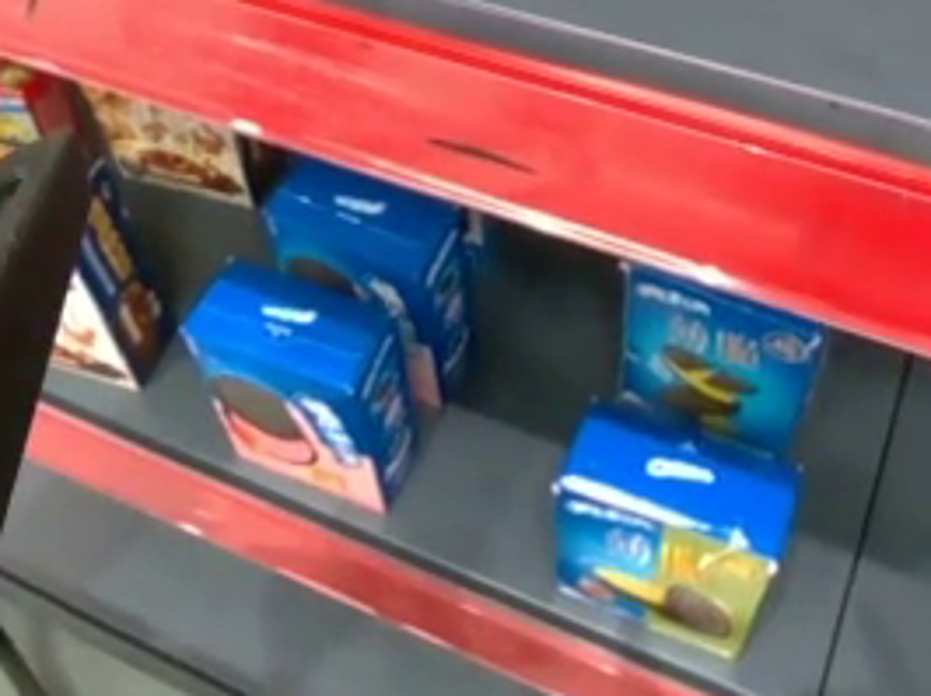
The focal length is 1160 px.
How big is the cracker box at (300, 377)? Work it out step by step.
Actual span ≈ 12.6 cm
Edges: (186, 331), (416, 425)
Span in pixels = √((416 − 186)² + (425 − 331)²) = 248 px
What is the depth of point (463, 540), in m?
0.59
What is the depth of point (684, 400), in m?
0.60
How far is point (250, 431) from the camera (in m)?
0.59
